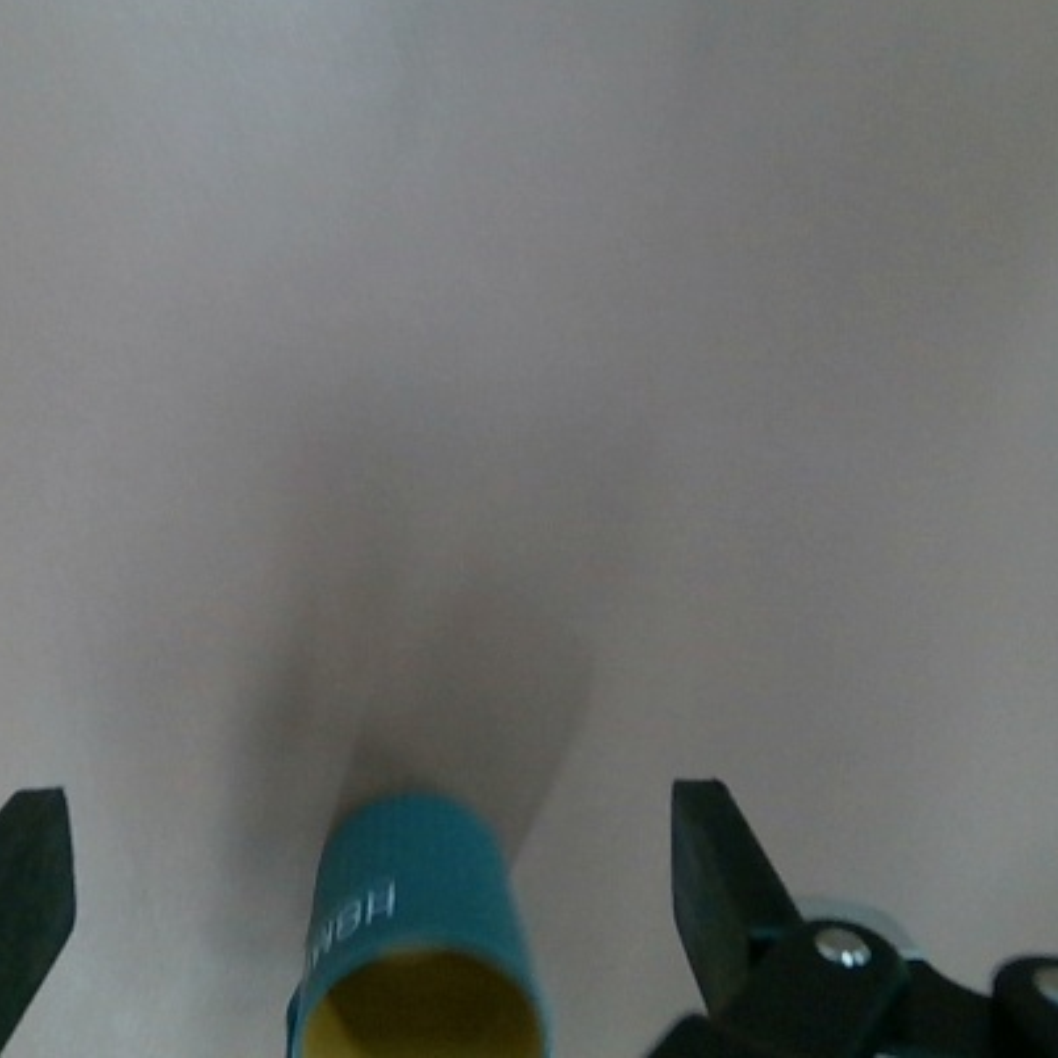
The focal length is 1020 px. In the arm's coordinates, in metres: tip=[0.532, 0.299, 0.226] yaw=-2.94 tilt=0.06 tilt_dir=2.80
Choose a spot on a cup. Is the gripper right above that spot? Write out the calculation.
Cup: pixel (448, 914)
Going straight down, the gripper lands at: (377, 506)
Offset right in the image ≈ 0.019 m
Offset up in the image ≈ -0.107 m
Image right, in the arm's axes = (cos(yaw), sin(yaw)) = (cos(-2.94), sin(-2.94)) = (-0.980, -0.200)
Image up, in the arm's axes = (-sin(yaw), cos(yaw)) = (0.200, -0.980)
Move = offset right * image right + offset up * image up = 0.019 * (-0.980, -0.200) + (-0.107) * (0.200, -0.980) = (-0.040, 0.101) m
New position = tip + move = (0.532, 0.299) + (-0.040, 0.101) = (0.492, 0.400) m
Distance to move = sqrt((-0.040)^2 + 0.101^2) = 0.109 m
Lined up (within 0.02 m)? 0.109 >= 0.02, so no
